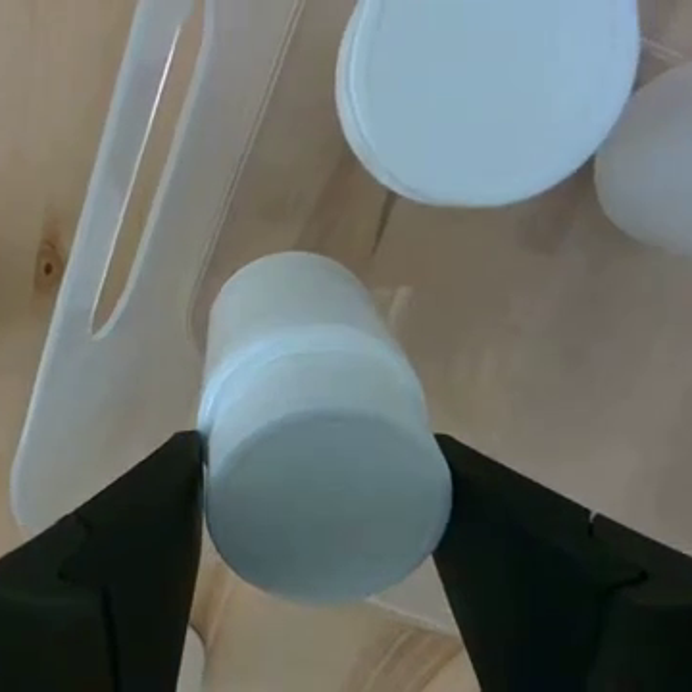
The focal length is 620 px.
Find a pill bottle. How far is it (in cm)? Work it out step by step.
Position in the image: (314, 456)
Edge pixels: (205, 436), (427, 416)
Span in pixels = sqrt((427 - 205)**2 + (436 - 416)**2) = 223 px
Actual span ~ 3.4 cm
Distance from the camera = focal length * actual span / span in pixels = 620 * 3.4 / 223 = 9.5 cm
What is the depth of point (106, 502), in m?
0.078
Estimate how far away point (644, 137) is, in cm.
12.3
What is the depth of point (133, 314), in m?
0.179
